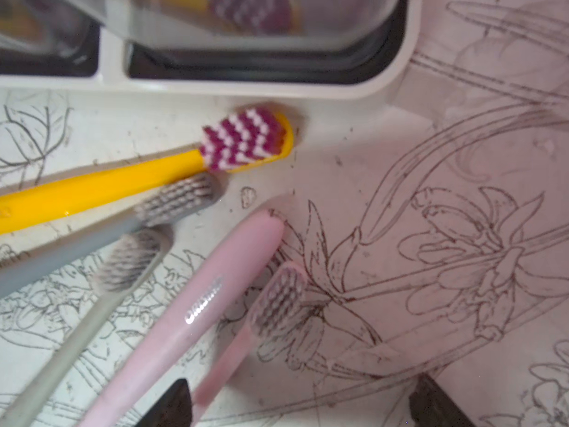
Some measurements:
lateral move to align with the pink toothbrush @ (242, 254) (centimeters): 2 to the left
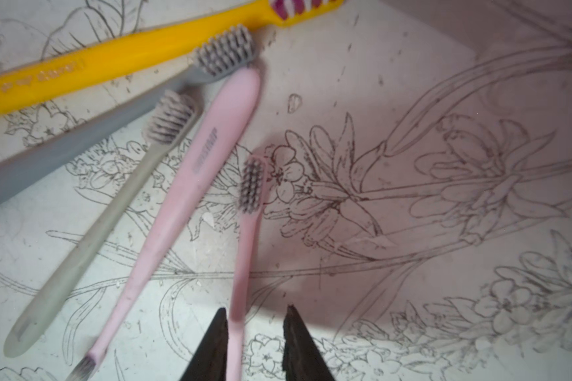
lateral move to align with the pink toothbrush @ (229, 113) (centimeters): 1 to the left
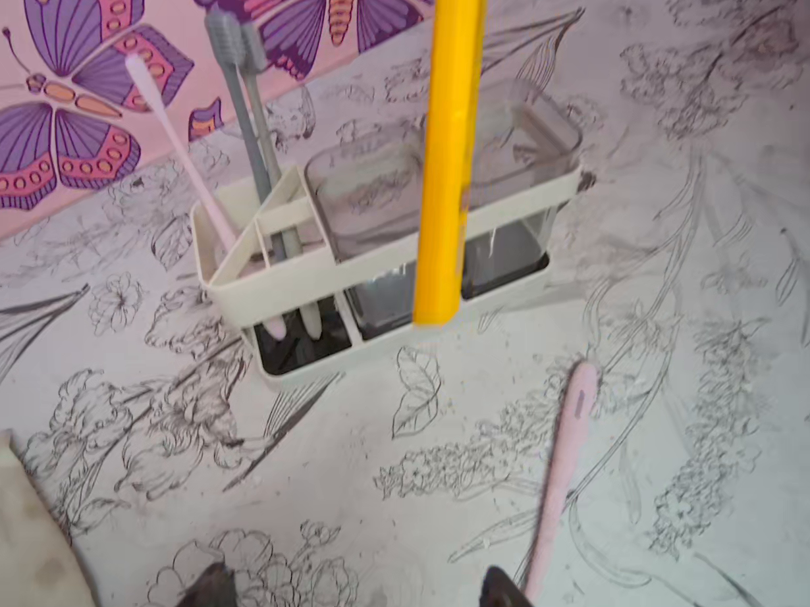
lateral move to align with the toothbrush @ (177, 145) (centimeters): 10 to the left
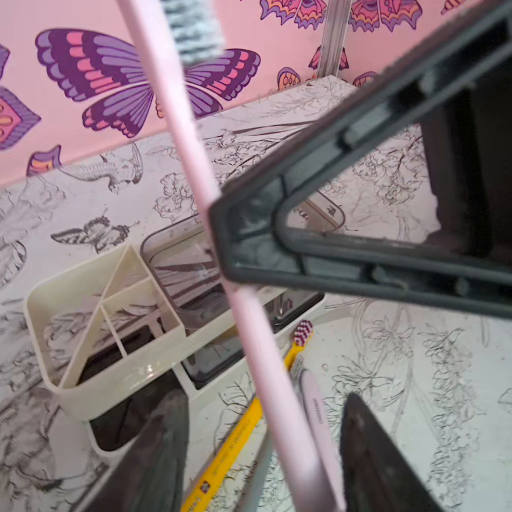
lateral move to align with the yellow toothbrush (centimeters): 4 to the left
